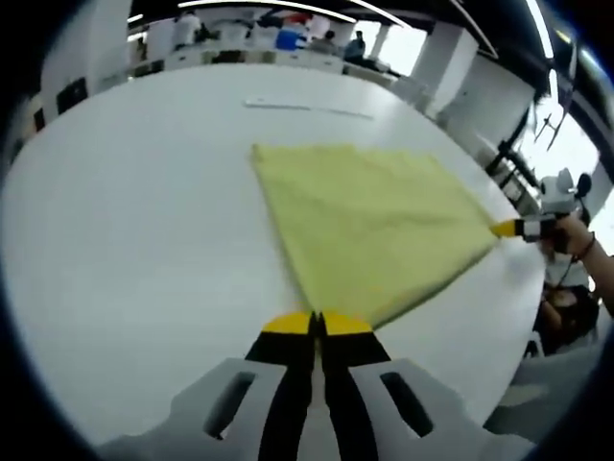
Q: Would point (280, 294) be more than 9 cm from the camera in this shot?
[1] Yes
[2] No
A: 1
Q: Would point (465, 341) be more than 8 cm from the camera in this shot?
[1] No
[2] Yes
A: 2
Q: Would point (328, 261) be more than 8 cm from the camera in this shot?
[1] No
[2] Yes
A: 2
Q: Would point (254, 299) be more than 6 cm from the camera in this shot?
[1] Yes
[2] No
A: 1
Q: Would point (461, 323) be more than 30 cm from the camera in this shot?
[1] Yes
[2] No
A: 2
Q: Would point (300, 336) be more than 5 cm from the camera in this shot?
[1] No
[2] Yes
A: 2
